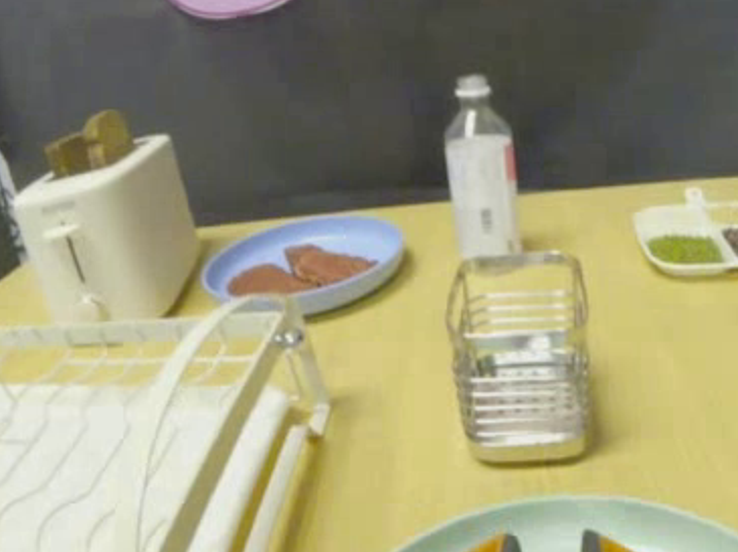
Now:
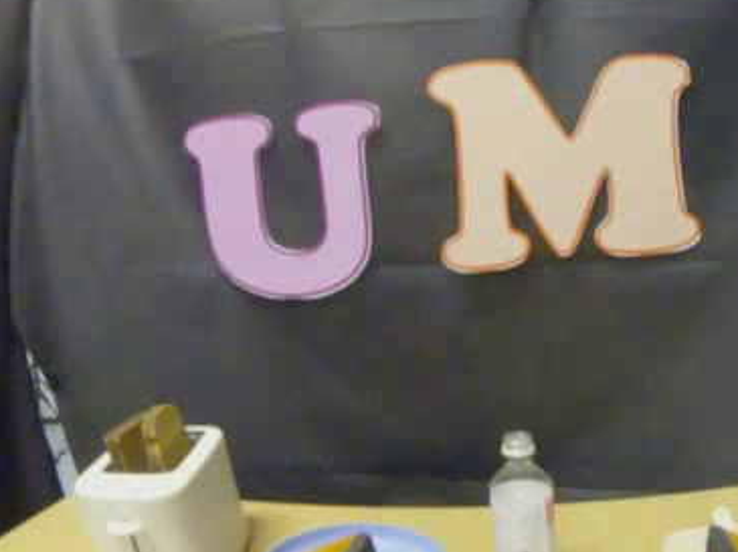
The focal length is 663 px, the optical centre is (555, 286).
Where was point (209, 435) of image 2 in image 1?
[155, 141]
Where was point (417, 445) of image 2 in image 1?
[378, 160]
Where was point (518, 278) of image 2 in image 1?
out of view
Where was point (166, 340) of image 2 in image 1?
[114, 77]
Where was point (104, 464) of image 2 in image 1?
[45, 178]
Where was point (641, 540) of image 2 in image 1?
[611, 219]
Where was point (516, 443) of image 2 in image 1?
[471, 84]
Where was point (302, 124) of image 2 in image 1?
out of view
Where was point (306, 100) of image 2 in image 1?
out of view
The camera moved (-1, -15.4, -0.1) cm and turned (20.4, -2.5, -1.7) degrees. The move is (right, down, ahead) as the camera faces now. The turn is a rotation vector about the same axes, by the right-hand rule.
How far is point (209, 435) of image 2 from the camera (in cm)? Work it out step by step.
In image 1: (155, 141)
Lens distortion: too large to triangulate
Depth by eye ≈ 65.7 cm
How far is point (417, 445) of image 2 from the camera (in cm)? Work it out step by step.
In image 1: (378, 160)
Lens distortion: too large to triangulate
Depth by eye ≈ 90.6 cm
